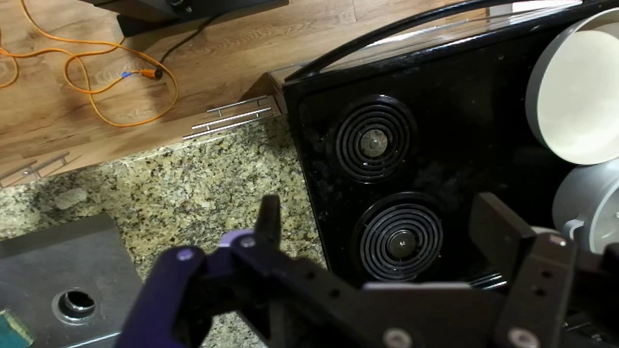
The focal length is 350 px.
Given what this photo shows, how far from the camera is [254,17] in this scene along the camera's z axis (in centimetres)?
142.5

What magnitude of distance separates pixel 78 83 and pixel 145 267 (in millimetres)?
1016

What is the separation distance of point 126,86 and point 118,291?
876mm

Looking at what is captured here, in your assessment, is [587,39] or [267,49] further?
[267,49]

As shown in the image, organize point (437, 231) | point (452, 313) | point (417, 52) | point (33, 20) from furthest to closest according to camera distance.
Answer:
point (33, 20) > point (437, 231) > point (417, 52) > point (452, 313)

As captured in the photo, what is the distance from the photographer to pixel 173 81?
4.751 ft

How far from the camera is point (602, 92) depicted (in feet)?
2.263

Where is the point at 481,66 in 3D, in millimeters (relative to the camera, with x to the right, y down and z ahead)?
(317, -201, 662)

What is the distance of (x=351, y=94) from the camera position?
643 mm

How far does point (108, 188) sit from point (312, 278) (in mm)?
712

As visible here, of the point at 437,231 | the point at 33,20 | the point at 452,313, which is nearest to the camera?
the point at 452,313

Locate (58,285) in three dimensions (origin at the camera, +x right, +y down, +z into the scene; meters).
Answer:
(-0.619, 0.271, 0.869)

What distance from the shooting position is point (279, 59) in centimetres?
148.9

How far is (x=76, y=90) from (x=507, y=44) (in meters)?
1.491

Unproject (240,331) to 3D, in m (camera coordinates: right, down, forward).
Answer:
(-0.172, 0.379, 0.854)

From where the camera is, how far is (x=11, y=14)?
1.290 meters

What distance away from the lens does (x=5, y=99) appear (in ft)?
4.492

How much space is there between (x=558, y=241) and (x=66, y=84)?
1.683 metres

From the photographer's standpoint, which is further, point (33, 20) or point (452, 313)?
point (33, 20)

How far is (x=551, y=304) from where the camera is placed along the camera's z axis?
0.082 meters

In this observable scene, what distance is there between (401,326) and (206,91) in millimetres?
1528

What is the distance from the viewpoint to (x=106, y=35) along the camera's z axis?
1.357 metres

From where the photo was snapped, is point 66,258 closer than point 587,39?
No
